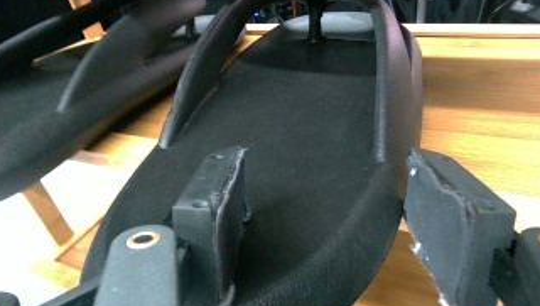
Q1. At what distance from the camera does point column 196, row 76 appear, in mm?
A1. 201 mm

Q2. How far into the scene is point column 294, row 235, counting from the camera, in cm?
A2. 9.5 cm

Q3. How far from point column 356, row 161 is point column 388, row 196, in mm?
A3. 30 mm

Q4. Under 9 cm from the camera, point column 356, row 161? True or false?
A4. False

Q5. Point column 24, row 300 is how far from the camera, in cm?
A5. 36.9 cm

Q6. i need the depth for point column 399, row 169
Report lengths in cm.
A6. 11.5 cm

